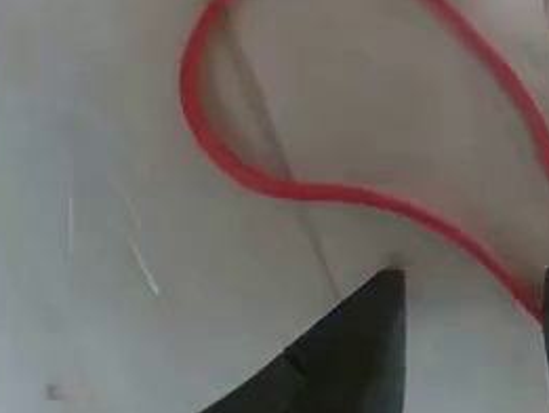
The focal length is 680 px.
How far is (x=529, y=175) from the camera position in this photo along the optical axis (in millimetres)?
100

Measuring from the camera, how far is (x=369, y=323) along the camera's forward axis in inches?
3.28

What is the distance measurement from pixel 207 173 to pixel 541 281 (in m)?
0.06

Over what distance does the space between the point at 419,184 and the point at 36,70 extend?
0.06 m

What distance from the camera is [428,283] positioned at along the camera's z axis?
0.350 feet

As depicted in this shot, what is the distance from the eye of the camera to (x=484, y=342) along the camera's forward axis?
109 mm

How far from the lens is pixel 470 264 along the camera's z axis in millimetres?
105

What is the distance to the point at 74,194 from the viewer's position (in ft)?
0.35

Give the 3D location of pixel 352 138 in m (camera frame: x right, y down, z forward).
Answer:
(0.012, -0.010, 0.101)

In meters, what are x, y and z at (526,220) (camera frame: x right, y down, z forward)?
(0.039, 0.002, 0.102)

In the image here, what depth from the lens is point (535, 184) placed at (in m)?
0.10

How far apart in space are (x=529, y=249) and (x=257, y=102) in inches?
1.88

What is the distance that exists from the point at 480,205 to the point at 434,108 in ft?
0.06

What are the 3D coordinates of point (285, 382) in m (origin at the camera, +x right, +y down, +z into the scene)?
(0.001, 0.017, 0.070)

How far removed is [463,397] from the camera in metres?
0.11

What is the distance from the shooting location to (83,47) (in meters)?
0.10
